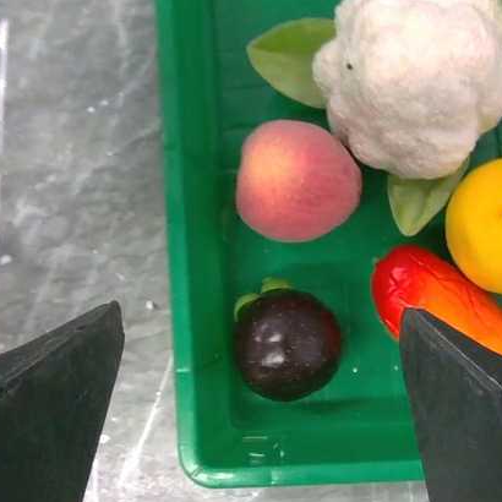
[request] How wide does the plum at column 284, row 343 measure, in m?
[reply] 0.062 m
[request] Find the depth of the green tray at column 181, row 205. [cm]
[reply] 29.5 cm
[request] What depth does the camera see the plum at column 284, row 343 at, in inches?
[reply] 11.2 in
